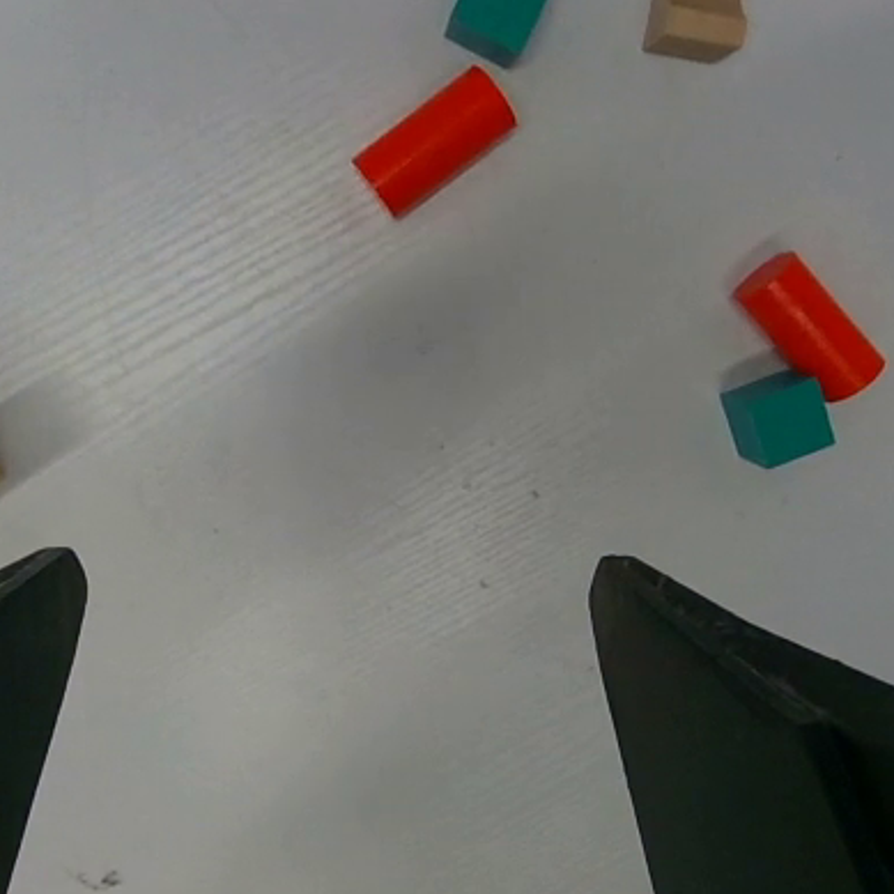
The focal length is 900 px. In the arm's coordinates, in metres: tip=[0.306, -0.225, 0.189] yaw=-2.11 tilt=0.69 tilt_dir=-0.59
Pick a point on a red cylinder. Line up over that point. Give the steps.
Red cylinder: at (449, 134)
Where the gripper would land: (339, 422)
Error right in the image ≈ 0.035 m
Error up in the image ≈ 0.095 m
Image right, in the arm's axes = (cos(yaw), sin(yaw)) = (cos(-2.11), sin(-2.11)) = (-0.513, -0.858)
Image up, in the arm's axes = (-sin(yaw), cos(yaw)) = (0.858, -0.513)
Move = error right × image right + error up × image up = 0.035 × (-0.513, -0.858) + 0.095 × (0.858, -0.513) = (0.064, -0.079) m
Goal = tip + move = (0.306, -0.225) + (0.064, -0.079) = (0.370, -0.304) m
Distance to move = √(0.064² + (-0.079)²) = 0.102 m
Lined up before the move (within 0.02 m)? 0.102 ≥ 0.02, so no
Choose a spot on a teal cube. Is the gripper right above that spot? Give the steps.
Teal cube: at (499, 8)
Where the gripper would land: (339, 422)
Error right in the image ≈ 0.050 m
Error up in the image ≈ 0.131 m
Image right, in the arm's axes = (cos(yaw), sin(yaw)) = (cos(-2.11), sin(-2.11)) = (-0.513, -0.858)
Image up, in the arm's axes = (-sin(yaw), cos(yaw)) = (0.858, -0.513)
Move = error right × image right + error up × image up = 0.050 × (-0.513, -0.858) + 0.131 × (0.858, -0.513) = (0.087, -0.110) m
Goal = tip + move = (0.306, -0.225) + (0.087, -0.110) = (0.393, -0.335) m
Distance to move = √(0.087² + (-0.110)²) = 0.140 m
Lined up (within 0.02 m)? 0.140 ≥ 0.02, so no
